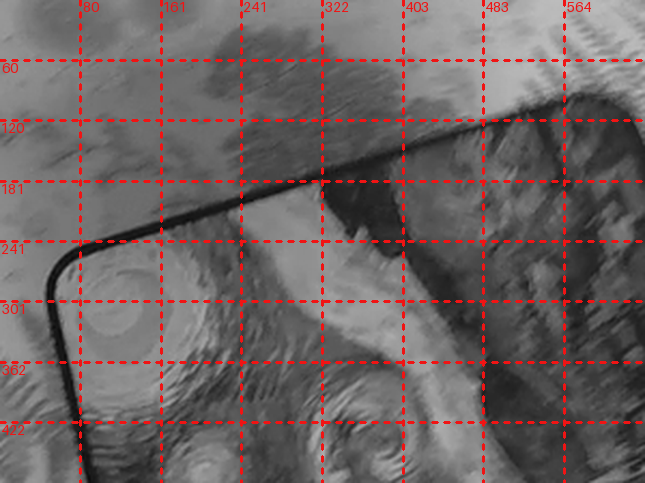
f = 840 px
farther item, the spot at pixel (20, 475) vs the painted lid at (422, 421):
spot at pixel (20, 475)
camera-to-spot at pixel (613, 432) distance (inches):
9.0
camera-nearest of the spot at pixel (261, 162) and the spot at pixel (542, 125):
spot at pixel (542, 125)
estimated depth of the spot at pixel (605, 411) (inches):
9.1
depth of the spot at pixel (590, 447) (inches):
9.0
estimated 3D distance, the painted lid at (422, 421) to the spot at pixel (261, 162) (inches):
6.4
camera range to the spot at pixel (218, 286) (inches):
9.3
